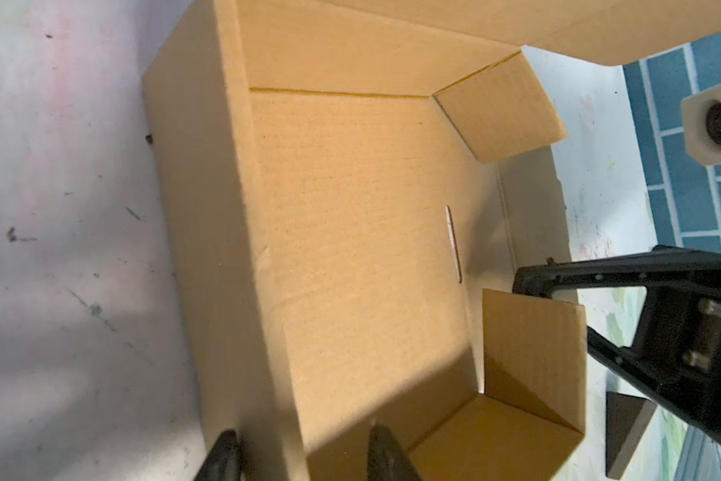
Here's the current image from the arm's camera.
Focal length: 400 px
gap fingertips the box at (346, 100) (centimeters)	12.0
